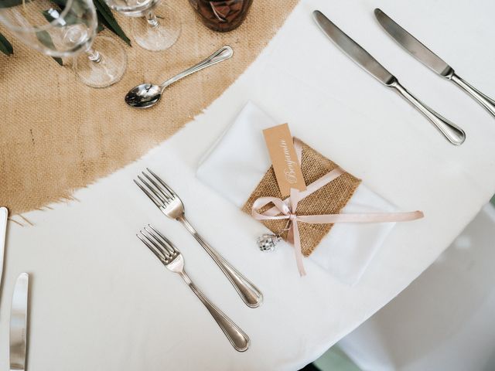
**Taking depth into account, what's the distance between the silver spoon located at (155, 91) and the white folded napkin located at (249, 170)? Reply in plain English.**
The distance of the silver spoon located at (155, 91) from the white folded napkin located at (249, 170) is about 15 centimetres.

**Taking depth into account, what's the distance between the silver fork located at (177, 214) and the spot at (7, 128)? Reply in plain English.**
The distance of the silver fork located at (177, 214) from the spot at (7, 128) is about 24 centimetres.

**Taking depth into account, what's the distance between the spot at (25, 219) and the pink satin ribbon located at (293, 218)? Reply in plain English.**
The distance of the spot at (25, 219) from the pink satin ribbon located at (293, 218) is about 33 centimetres.

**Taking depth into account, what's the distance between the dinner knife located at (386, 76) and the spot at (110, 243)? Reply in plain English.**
The distance of the dinner knife located at (386, 76) from the spot at (110, 243) is about 38 centimetres.

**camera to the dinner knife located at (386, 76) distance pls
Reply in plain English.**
From the lens, the dinner knife located at (386, 76) is about 66 centimetres away.

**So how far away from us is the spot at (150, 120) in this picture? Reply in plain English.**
The depth at the spot at (150, 120) is 69 centimetres.

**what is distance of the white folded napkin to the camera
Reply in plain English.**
From the viewpoint of this photo, the white folded napkin is 66 centimetres away.

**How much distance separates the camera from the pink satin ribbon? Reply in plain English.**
In camera coordinates, the pink satin ribbon has a depth of 63 centimetres.

